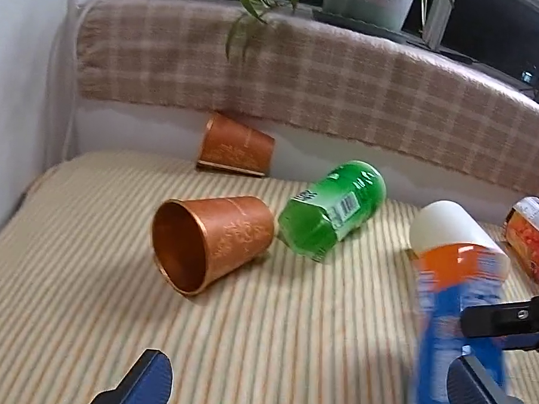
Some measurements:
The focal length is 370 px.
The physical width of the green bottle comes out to 6cm.
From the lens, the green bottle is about 32cm away.
